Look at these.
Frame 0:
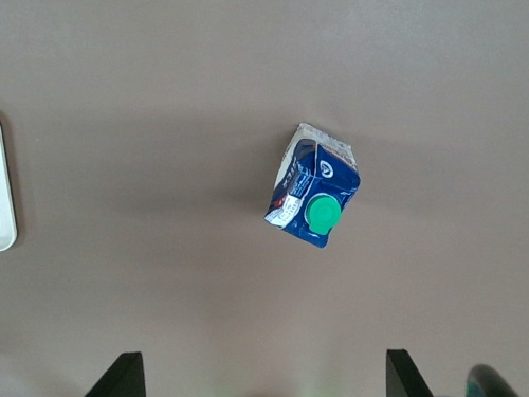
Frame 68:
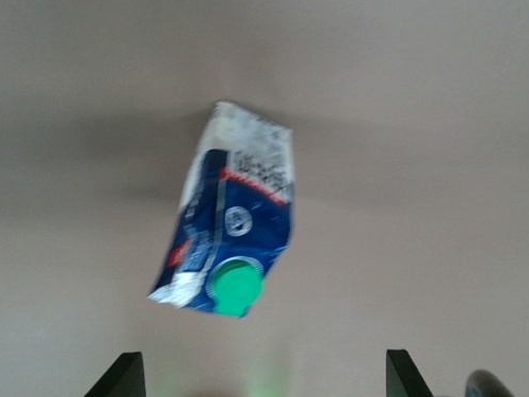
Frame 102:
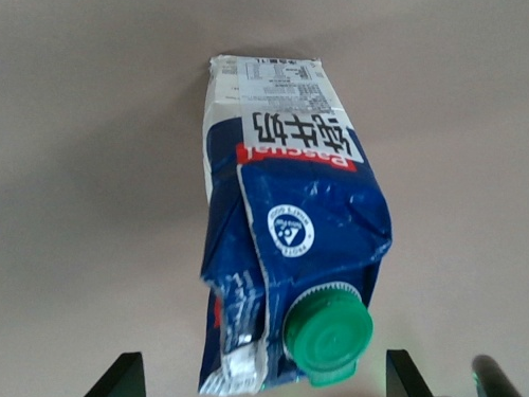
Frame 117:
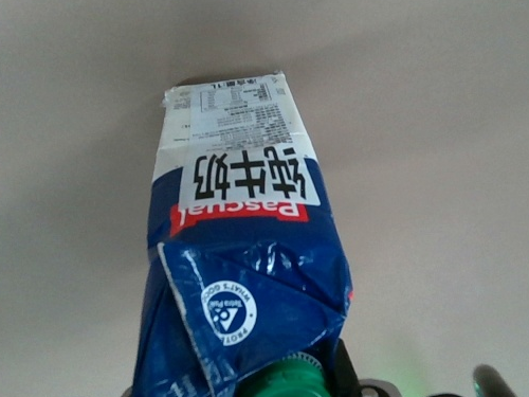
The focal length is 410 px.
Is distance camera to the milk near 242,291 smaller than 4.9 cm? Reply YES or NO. NO
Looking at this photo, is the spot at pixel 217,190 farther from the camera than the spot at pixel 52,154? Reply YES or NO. NO
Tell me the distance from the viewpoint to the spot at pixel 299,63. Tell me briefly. 25.8 cm, roughly.
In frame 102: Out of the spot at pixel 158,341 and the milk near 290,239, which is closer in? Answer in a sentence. The milk near 290,239 is closer.
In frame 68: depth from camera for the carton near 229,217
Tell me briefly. Estimated at 24.9 cm.
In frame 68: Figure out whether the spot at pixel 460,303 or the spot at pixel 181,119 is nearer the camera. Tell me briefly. The spot at pixel 181,119.
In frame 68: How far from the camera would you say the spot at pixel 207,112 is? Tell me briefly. Close to 40.7 cm.
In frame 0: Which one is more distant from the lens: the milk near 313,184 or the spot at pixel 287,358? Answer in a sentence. It would be the spot at pixel 287,358.
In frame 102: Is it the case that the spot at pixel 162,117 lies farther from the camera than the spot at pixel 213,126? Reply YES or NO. YES
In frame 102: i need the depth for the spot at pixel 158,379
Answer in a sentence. I'd estimate 48.4 cm.
